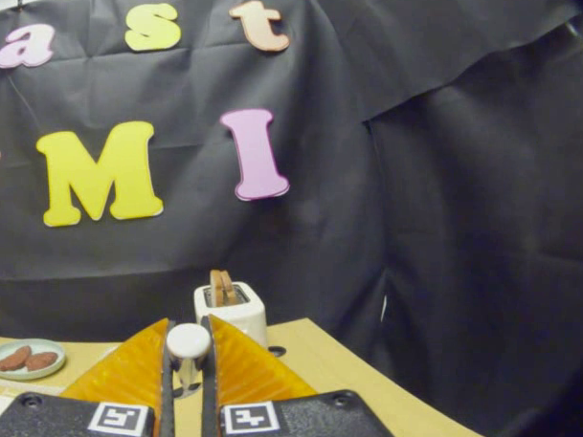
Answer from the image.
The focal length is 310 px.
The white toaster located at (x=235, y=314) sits 0.502 m from the camera.
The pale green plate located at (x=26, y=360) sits 0.426 m from the camera.
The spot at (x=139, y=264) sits 0.742 m from the camera.
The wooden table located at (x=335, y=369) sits 0.519 m from the camera.
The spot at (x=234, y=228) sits 0.854 m from the camera.
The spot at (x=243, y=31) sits 0.887 m from the camera.
